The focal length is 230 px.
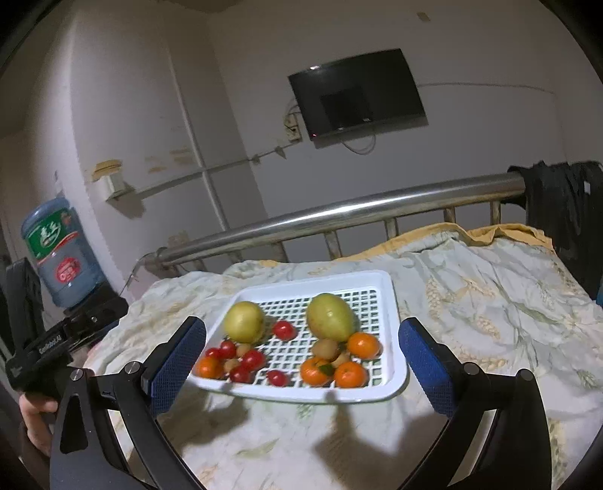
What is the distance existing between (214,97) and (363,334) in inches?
63.13

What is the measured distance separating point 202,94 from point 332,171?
1.001 meters

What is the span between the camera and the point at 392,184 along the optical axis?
138.7 centimetres

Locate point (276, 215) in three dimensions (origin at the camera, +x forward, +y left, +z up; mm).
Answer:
(1718, 178, 277)

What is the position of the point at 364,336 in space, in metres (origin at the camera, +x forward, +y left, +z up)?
(0.264, -0.079, -0.104)

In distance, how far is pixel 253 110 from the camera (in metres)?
1.368

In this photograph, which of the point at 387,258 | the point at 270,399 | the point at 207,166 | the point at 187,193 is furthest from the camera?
the point at 207,166

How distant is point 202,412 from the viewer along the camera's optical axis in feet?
0.822

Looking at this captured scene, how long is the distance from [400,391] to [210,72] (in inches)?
72.55

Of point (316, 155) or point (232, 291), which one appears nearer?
point (232, 291)

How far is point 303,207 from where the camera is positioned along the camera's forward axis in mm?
1630

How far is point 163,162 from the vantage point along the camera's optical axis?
2.799 feet

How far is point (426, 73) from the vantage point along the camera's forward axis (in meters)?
0.962

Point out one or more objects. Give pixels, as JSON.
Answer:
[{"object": "blue water jug", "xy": [58, 252]}]

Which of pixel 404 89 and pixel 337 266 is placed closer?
pixel 337 266

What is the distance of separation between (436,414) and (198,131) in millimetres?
1433

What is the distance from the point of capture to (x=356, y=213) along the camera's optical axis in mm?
483

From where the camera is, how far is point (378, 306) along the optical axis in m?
0.358
